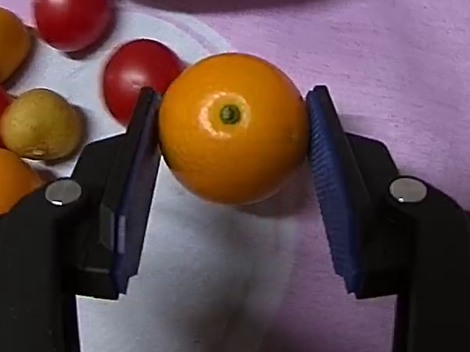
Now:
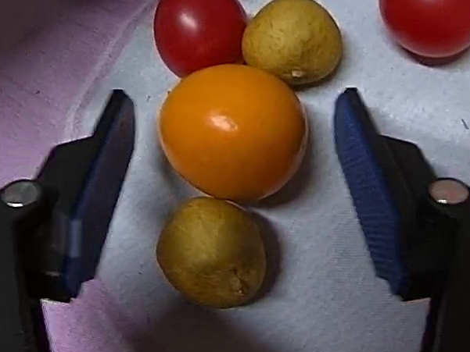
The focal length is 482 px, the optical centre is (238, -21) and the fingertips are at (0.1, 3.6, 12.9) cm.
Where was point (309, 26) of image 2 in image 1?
[37, 115]
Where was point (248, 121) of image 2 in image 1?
out of view
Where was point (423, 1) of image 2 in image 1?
[129, 88]
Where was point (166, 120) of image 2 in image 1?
out of view
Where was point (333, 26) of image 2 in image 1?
[70, 112]
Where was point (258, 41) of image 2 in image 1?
[5, 128]
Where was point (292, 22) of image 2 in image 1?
[23, 113]
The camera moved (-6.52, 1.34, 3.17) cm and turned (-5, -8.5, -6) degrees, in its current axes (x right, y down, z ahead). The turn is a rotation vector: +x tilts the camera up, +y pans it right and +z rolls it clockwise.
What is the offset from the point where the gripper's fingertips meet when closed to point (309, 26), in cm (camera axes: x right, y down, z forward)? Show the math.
Same point in image 1: (37, 115)
Lens distortion: too large to triangulate
Estimated depth ≈ 12.4 cm
Right of the camera = (x - centre x) * depth / focal length = (309 - 238) * 12.4 / 482 = 1.8 cm
Down from the camera = (y - centre y) * depth / focal length = (26 - (-21)) * 12.4 / 482 = 1.2 cm
Offset = (right, down, depth) - fingertips = (1.8, 1.2, 12.4) - (0.1, 3.6, 12.9) = (1.7, -2.4, -0.5) cm
If I closed now, would that point be between the fingertips? no
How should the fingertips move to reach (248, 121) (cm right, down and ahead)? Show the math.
Same point in image 1: out of view, so can't triangulate
Estimated depth ≈ 10.3 cm
Right of the camera = (x - centre x) * depth / focal length = (248 - 238) * 10.3 / 482 = 0.2 cm
Down from the camera = (y - centre y) * depth / focal length = (121 - (-21)) * 10.3 / 482 = 3.0 cm
Offset = (right, down, depth) - fingertips = (0.2, 3.0, 10.3) - (0.1, 3.6, 12.9) = (0.1, -0.6, -2.6) cm
If I closed now, would that point be between the fingertips? maybe
